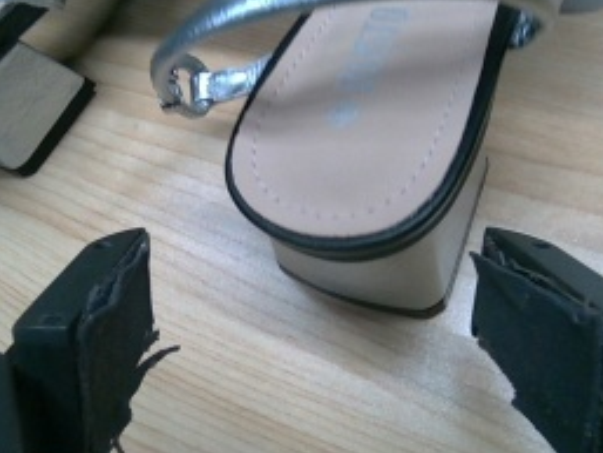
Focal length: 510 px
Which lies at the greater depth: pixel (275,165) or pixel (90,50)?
Pixel (90,50) is further away.

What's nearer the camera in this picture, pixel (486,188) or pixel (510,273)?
Pixel (510,273) sits closer.

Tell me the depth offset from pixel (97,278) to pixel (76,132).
5.0 inches more distance.

